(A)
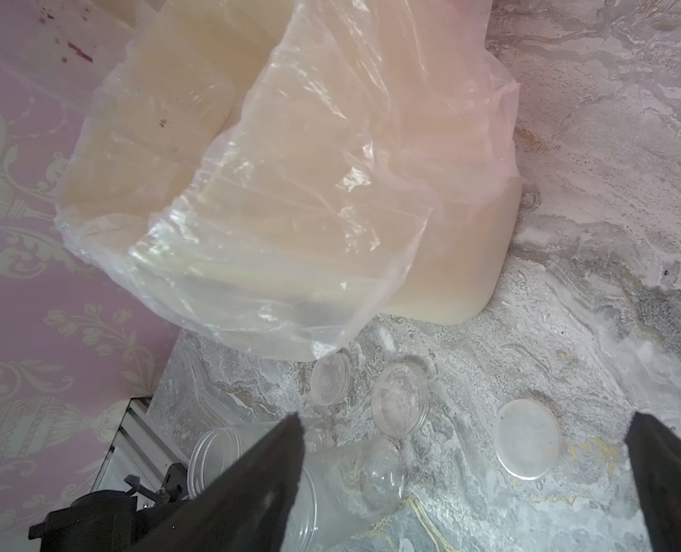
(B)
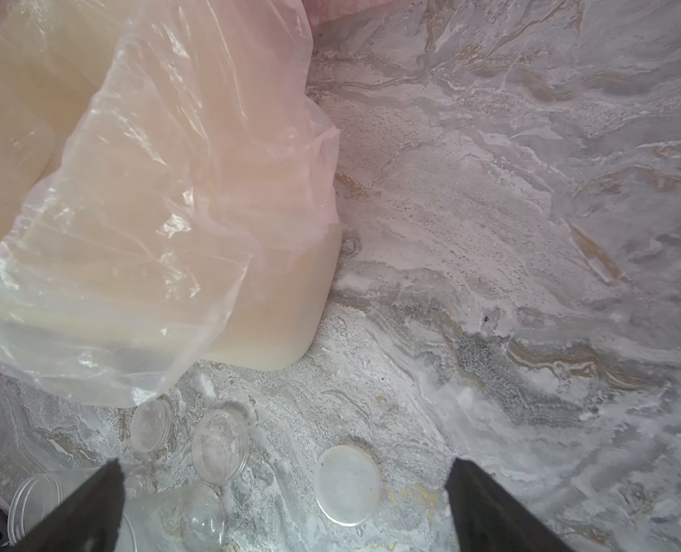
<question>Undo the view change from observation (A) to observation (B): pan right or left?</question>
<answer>left</answer>
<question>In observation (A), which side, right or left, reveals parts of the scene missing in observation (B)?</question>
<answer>left</answer>
